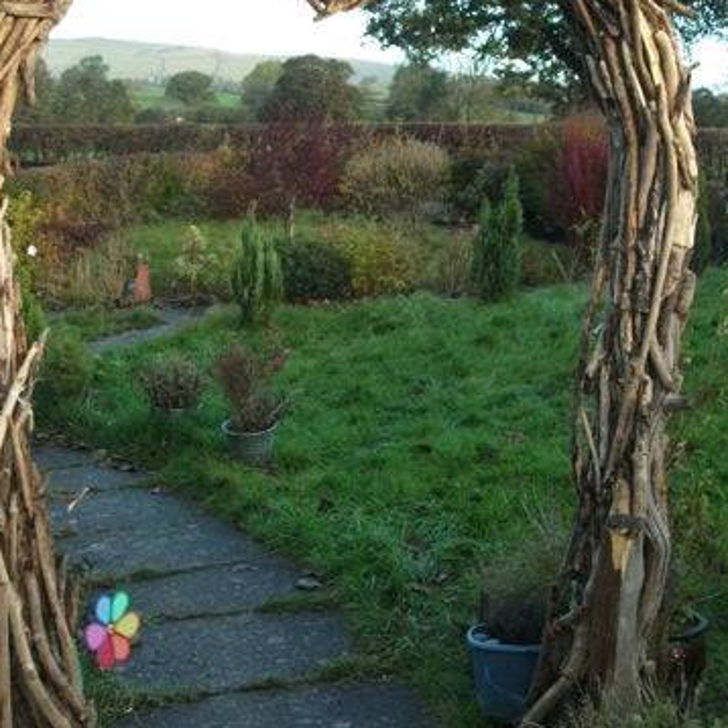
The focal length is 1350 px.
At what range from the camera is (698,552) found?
18.2 feet

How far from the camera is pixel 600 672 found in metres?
3.94

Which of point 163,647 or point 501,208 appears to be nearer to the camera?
point 163,647

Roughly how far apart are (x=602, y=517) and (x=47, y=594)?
1645mm

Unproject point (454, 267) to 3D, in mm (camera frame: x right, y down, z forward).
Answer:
(926, -992, 13846)

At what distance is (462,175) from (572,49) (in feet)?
50.9

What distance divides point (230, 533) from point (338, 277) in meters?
6.87

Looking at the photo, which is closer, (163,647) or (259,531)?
(163,647)

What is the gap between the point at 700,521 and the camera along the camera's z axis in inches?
217

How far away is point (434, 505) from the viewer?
21.5ft

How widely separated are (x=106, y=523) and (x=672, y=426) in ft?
9.36

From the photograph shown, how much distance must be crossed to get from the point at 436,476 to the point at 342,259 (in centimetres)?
662

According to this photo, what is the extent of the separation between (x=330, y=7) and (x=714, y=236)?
35.3 ft

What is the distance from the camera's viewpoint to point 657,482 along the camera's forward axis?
158 inches

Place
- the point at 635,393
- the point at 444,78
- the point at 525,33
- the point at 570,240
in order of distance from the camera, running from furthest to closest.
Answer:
the point at 444,78
the point at 525,33
the point at 570,240
the point at 635,393

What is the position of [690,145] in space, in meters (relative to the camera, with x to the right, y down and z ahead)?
(0.94, -0.63, 3.91)

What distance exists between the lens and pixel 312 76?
3043cm

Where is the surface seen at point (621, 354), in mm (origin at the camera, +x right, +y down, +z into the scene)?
(759, -28, 4010)

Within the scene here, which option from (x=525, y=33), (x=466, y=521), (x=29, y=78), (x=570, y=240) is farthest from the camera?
(x=525, y=33)

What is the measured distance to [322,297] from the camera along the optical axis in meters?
13.4

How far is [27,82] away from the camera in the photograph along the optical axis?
10.4 feet

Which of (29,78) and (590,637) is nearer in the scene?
(29,78)

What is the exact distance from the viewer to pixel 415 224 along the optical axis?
1714 cm
